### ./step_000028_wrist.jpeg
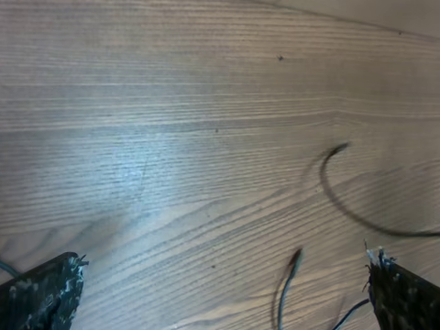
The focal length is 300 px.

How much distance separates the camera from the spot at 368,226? 18.2in.
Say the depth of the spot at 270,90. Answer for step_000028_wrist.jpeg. 15.7in.
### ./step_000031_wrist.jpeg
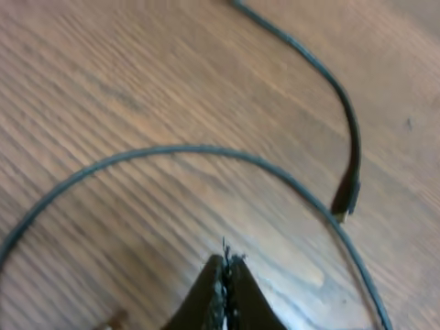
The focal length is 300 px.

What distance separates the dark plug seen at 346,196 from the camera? 7.6in.
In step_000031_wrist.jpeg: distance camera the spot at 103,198 6.5in.
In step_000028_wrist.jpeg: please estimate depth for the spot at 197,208 13.2in.
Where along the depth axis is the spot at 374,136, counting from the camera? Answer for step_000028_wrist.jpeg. 19.3in.
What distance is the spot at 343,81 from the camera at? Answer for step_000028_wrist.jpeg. 18.4in.
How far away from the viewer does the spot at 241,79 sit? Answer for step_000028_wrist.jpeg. 14.9in.
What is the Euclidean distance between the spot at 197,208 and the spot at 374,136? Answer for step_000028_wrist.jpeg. 13.3in.
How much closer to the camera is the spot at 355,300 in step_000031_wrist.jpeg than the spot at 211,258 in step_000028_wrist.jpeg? 6.7in.
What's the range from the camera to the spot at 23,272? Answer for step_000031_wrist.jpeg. 5.7in.
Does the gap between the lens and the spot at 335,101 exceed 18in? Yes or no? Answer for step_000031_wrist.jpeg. No.
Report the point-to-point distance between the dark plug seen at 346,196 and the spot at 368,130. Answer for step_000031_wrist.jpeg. 2.4in.
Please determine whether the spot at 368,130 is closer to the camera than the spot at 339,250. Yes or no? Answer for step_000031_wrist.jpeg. No.
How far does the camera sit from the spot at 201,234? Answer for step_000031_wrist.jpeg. 6.5in.
